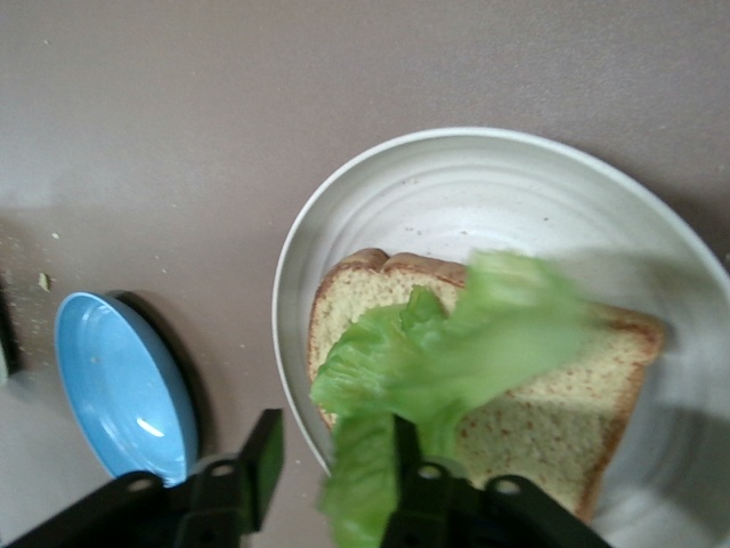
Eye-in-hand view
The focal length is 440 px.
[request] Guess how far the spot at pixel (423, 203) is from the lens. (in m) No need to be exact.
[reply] 0.18 m.
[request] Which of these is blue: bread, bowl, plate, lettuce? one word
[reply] Bowl
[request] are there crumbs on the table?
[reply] Yes, mostly at the left.
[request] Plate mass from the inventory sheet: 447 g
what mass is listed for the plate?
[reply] 447 g
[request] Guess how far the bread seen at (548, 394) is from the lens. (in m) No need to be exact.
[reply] 0.16 m.
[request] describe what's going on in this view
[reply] A slice of bread sits on a pale round plate with a piece of green lettuce over it, partly blurred as if moving. A blue bowl is to the left on a greyish-brown surface with some crumbs. Black gripper jaws show along the bottom edge.
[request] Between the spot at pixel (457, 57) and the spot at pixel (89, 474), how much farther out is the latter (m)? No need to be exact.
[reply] 0.35 m.
